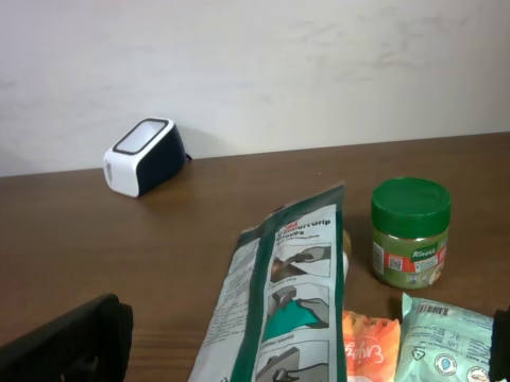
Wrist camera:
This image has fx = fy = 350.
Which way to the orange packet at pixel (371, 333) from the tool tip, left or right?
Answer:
Going by the photo, right.
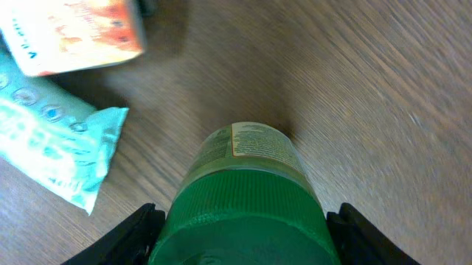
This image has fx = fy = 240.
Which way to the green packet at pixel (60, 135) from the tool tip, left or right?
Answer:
Going by the photo, left.
